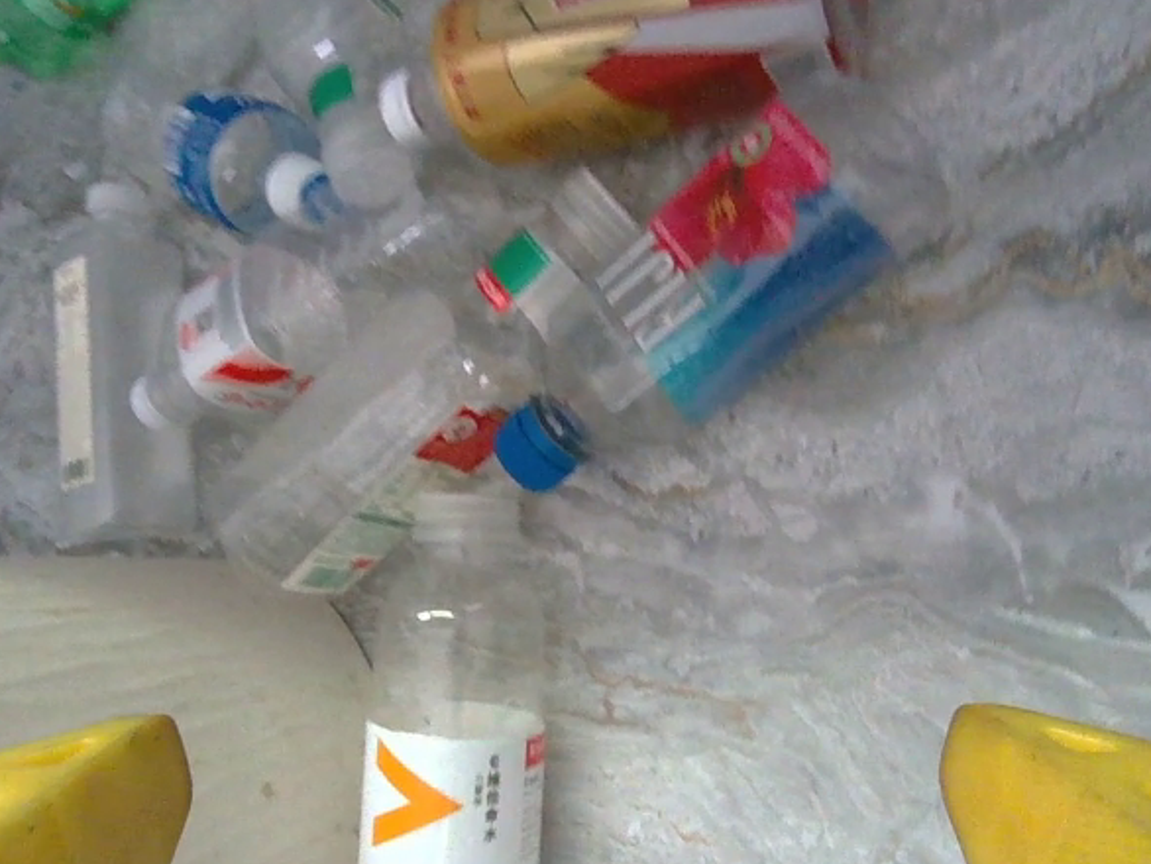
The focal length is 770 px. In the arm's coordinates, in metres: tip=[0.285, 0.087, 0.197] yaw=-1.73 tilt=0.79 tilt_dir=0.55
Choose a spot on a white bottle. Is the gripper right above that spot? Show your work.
White bottle: at (126, 478)
Spot straight below the gripper: (876, 622)
Offset right in the picture: about -0.361 m
Offset up in the picture: about 0.068 m
Picture right, in the arm's axes = (cos(yaw), sin(yaw)) = (cos(-1.73), sin(-1.73)) = (-0.159, -0.987)
Picture up, in the arm's axes = (-sin(yaw), cos(yaw)) = (0.987, -0.159)
Move = offset right * picture right + offset up * picture up = -0.361 * (-0.159, -0.987) + 0.068 * (0.987, -0.159) = (0.125, 0.345) m
Goal = tip + move = (0.285, 0.087) + (0.125, 0.345) = (0.410, 0.432) m
Length of the move = sqrt(0.125^2 + 0.345^2) = 0.367 m
Lined up (within 0.02 m)? 0.367 >= 0.02, so no
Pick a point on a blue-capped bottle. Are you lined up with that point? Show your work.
Blue-capped bottle: at (662, 309)
Spot straight below the gripper: (876, 622)
Offset right in the picture: about -0.044 m
Offset up in the picture: about 0.096 m
Picture right, in the arm's axes = (cos(yaw), sin(yaw)) = (cos(-1.73), sin(-1.73)) = (-0.159, -0.987)
Picture up, in the arm's axes = (-sin(yaw), cos(yaw)) = (0.987, -0.159)
Move = offset right * picture right + offset up * picture up = -0.044 * (-0.159, -0.987) + 0.096 * (0.987, -0.159) = (0.102, 0.028) m
Goal = tip + move = (0.285, 0.087) + (0.102, 0.028) = (0.387, 0.115) m
Length of the move = sqrt(0.102^2 + 0.028^2) = 0.106 m
Lined up (within 0.02 m)? 0.106 >= 0.02, so no
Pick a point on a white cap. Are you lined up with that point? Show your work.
White cap: at (401, 122)
Spot straight below the gripper: (876, 622)
Offset right in the picture: about -0.160 m
Offset up in the picture: about 0.200 m
Picture right, in the arm's axes = (cos(yaw), sin(yaw)) = (cos(-1.73), sin(-1.73)) = (-0.159, -0.987)
Picture up, in the arm's axes = (-sin(yaw), cos(yaw)) = (0.987, -0.159)
Move = offset right * picture right + offset up * picture up = -0.160 * (-0.159, -0.987) + 0.200 * (0.987, -0.159) = (0.223, 0.126) m
Goal = tip + move = (0.285, 0.087) + (0.223, 0.126) = (0.508, 0.213) m
Length of the move = sqrt(0.223^2 + 0.126^2) = 0.256 m
Lined up (within 0.02 m)? 0.256 >= 0.02, so no
